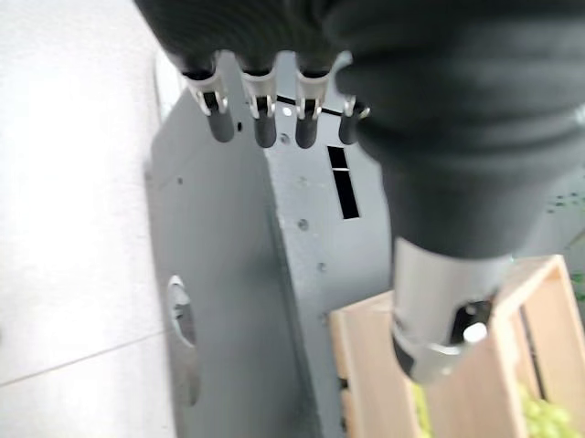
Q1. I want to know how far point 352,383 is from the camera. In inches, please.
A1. approx. 10 in

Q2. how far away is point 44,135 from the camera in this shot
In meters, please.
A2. approx. 0.55 m

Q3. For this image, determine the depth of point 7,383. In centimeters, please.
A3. approx. 44 cm

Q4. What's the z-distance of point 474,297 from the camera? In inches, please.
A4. approx. 3 in

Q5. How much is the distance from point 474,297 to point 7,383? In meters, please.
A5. approx. 0.65 m

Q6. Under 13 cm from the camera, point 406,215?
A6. yep

